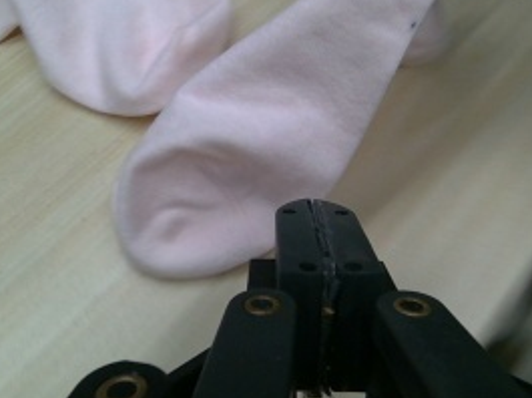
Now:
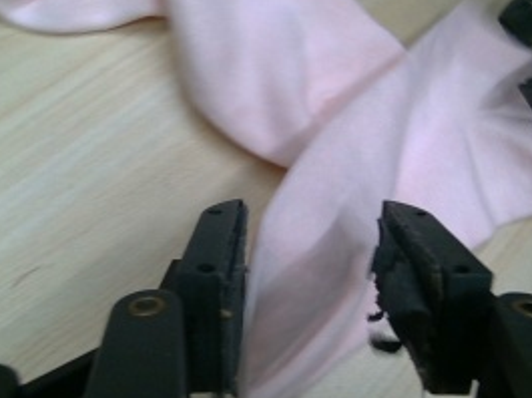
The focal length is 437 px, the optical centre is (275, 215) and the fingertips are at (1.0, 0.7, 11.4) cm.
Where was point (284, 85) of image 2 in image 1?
[111, 51]
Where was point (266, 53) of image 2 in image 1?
[100, 31]
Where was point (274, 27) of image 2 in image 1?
[105, 11]
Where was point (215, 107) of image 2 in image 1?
[57, 79]
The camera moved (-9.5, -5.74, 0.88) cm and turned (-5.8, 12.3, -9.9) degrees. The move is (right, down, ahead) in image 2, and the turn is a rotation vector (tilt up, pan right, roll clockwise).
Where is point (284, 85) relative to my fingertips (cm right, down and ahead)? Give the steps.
In image 1: (111, 51)
Lens distortion: small
Without the rotation = (111, 51) rotated by (5.8, -12.3, 9.9) degrees = (23, -63)
Shift in x = 23 − 284 = -261 px
Pixels from centre = 23 − 275 = -252 px
Depth = (focal length × move right − pixels from centre × move ahead) ÷ shift = (437 × (-9.5) − (-252) × 0.88) ÷ (-261) = (-4151.5 − (-221.76)) ÷ (-261) = -3929.74 ÷ (-261) = 15.1 cm
Right of the camera = (x − centre x) × depth ÷ focal length = (284 − 275) × 15.1 ÷ 437 = 0.3 cm
Down from the camera = (y − centre y) × depth ÷ focal length = (85 − 215) × 15.1 ÷ 437 = -4.5 cm
From the fingertips = (right, down, depth) − fingertips = (0.3, -4.5, 15.1) − (1.0, 0.7, 11.4) = (-0.7, -5.2, 3.7) cm
Between the fingers? no
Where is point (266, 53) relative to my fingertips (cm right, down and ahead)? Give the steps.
In image 1: (100, 31)
Lens distortion: small
Without the rotation = (100, 31) rotated by (5.8, -12.3, 9.9) degrees = (12, -91)
Shift in x = 12 − 266 = -254 px
Pixels from centre = 12 − 275 = -263 px
Depth = (focal length × move right − pixels from centre × move ahead) ÷ shift = (437 × (-9.5) − (-263) × 0.88) ÷ (-254) = (-4151.5 − (-231.44)) ÷ (-254) = -3920.06 ÷ (-254) = 15.4 cm
Right of the camera = (x − centre x) × depth ÷ focal length = (266 − 275) × 15.4 ÷ 437 = -0.3 cm
Down from the camera = (y − centre y) × depth ÷ focal length = (53 − 215) × 15.4 ÷ 437 = -5.7 cm
From the fingertips = (right, down, depth) − fingertips = (-0.3, -5.7, 15.4) − (1.0, 0.7, 11.4) = (-1.3, -6.4, 4.0) cm
Between the fingers? no
